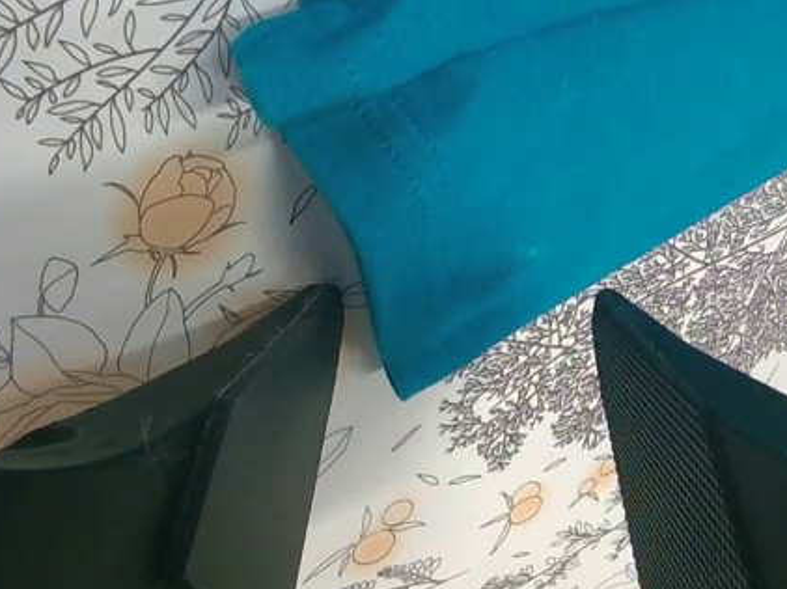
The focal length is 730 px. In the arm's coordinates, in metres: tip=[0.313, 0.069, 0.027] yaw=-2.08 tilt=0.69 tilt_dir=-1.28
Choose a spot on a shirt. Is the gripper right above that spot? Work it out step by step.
Shirt: at (631, 40)
Going straight down, the gripper lands at: (447, 291)
Gap right in the image ≈ 0.049 m
Gap up in the image ≈ 0.047 m
Image right, in the arm's axes = (cos(yaw), sin(yaw)) = (cos(-2.08), sin(-2.08)) = (-0.487, -0.873)
Image up, in the arm's axes = (-sin(yaw), cos(yaw)) = (0.873, -0.487)
Move = gap right × image right + gap up × image up = 0.049 × (-0.487, -0.873) + 0.047 × (0.873, -0.487) = (0.017, -0.066) m
Goal = tip + move = (0.313, 0.069) + (0.017, -0.066) = (0.330, 0.003) m
Distance to move = √(0.017² + (-0.066)²) = 0.068 m
Lined up (within 0.02 m)? 0.068 ≥ 0.02, so no
